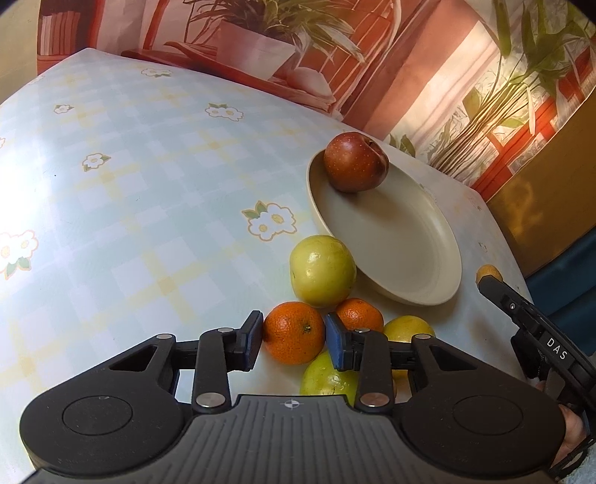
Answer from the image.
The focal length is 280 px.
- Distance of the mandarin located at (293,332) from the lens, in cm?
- 13.1 centimetres
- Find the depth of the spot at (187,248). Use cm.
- 17.1 centimetres
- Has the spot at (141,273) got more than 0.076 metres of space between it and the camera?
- Yes
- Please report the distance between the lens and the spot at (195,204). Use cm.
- 19.3 centimetres
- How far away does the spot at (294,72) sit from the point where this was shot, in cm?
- 40.3 centimetres
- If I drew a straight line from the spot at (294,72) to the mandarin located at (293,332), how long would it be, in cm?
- 43.8 centimetres
